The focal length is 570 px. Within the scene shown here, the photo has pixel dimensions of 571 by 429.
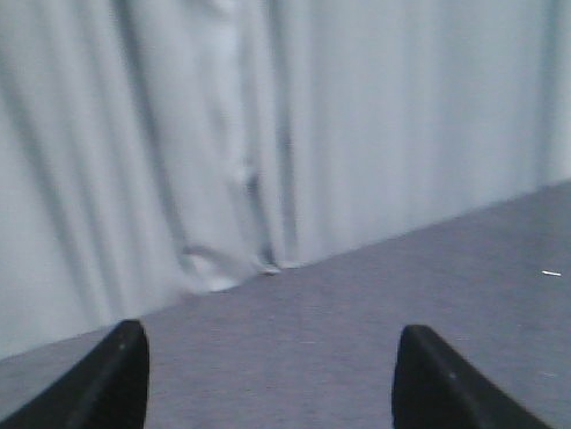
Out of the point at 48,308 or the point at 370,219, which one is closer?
the point at 48,308

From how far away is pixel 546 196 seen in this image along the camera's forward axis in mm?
863

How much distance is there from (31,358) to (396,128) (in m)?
0.481

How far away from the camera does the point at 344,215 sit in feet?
2.341

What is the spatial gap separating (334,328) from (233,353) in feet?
0.338

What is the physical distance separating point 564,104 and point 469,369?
86.8cm

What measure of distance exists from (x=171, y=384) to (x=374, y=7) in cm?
45.7

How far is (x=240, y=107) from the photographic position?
21.23 inches

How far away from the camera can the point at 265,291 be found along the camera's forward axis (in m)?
0.623

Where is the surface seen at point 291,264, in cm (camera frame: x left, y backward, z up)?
(-0.7, -67.1, -5.9)

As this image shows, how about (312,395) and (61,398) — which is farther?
(312,395)

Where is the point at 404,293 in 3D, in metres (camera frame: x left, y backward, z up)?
(-0.129, -0.623, -0.086)

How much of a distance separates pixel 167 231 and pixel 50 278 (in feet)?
0.375

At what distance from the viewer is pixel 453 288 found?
0.633 m

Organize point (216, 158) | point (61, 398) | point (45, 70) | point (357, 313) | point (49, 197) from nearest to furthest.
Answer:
point (61, 398)
point (45, 70)
point (49, 197)
point (216, 158)
point (357, 313)

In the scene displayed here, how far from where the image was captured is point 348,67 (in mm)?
654

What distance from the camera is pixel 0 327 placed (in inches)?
20.40

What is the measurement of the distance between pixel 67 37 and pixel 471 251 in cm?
51.2

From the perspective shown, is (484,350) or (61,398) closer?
(61,398)

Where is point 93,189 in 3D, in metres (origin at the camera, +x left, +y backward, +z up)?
(0.174, -0.514, 0.023)

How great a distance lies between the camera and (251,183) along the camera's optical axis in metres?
0.593

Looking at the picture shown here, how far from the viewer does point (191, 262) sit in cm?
61.1

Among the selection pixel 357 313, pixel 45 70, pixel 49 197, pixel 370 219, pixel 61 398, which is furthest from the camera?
pixel 370 219
